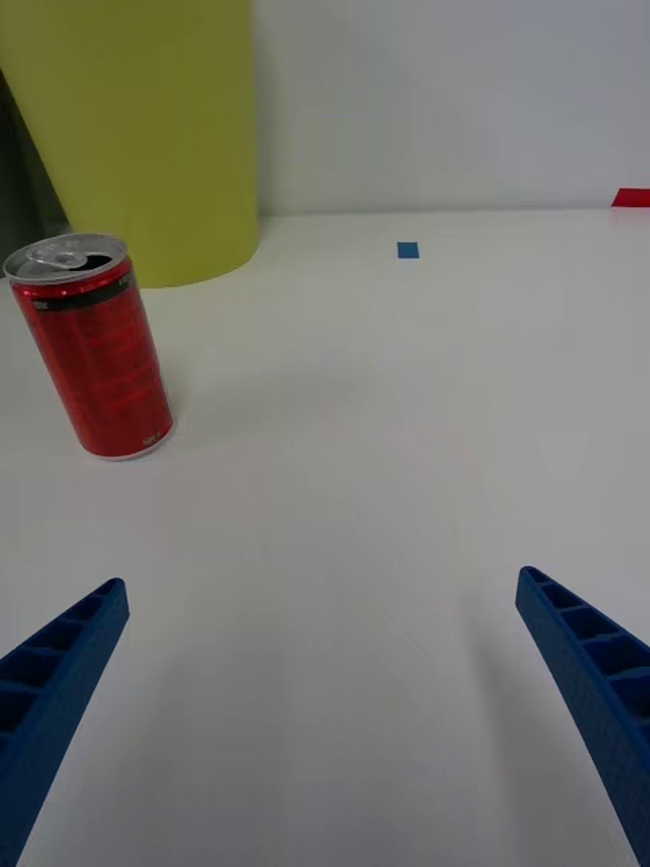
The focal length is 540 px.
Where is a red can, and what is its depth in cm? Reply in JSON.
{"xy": [87, 312], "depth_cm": 22.5}
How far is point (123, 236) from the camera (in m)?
0.41
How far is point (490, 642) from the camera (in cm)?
19.9
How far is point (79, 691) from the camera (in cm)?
11.0
